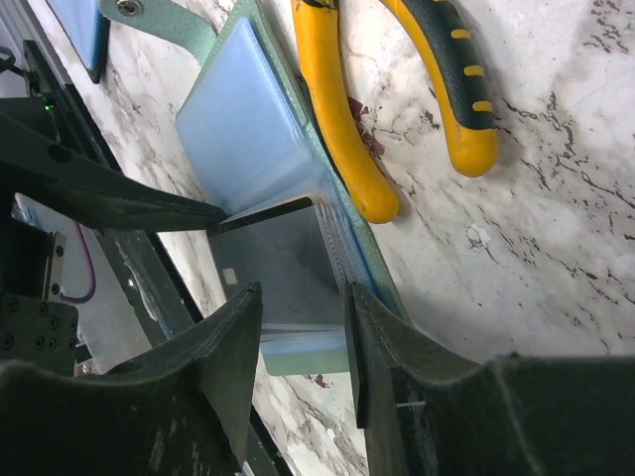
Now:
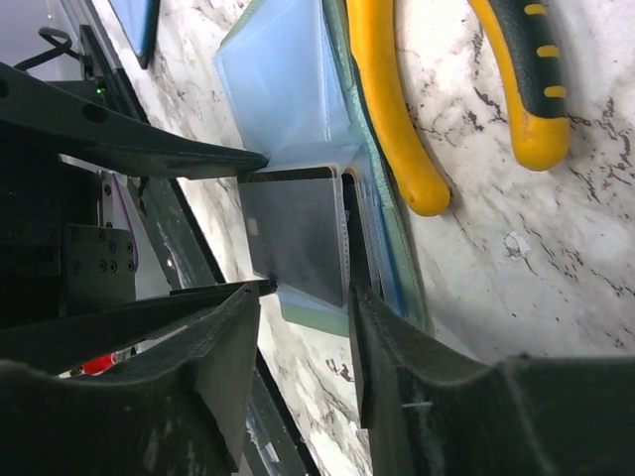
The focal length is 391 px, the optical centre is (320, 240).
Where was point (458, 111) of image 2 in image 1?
[415, 111]
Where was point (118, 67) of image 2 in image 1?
[67, 83]
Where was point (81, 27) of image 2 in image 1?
[25, 42]
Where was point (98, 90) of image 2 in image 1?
[46, 107]
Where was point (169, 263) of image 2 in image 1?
[130, 283]
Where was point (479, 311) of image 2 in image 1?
[447, 304]
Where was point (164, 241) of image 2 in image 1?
[124, 260]
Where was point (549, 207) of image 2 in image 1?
[505, 198]
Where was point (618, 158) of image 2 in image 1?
[563, 147]
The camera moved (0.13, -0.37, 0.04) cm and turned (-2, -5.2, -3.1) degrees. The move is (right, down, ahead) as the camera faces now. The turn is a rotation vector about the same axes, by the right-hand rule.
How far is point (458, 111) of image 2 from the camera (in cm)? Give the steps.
Same point in image 1: (415, 111)
Lens distortion: small
Corrected for the turn = (415, 111) rotated by (2, 5.2, 3.1) degrees = (463, 98)
Shift in y = 98 - 111 = -13 px
Pixels from centre = 98 - 240 = -142 px
Depth = (focal length * move down - pixels from centre * move ahead) / shift = (391 * (-0.37) - (-142) * 0.04) / (-13) = (-144.67 - (-5.68)) / (-13) = -138.99 / (-13) = 10.7 cm
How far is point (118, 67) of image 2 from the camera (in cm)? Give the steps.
Same point in image 1: (67, 83)
Lens distortion: small
Corrected for the turn = (67, 83) rotated by (2, 5.2, 3.1) degrees = (120, 63)
Shift in y = 63 - 67 = -4 px, too small to triangulate
Depth: about 38.5 cm
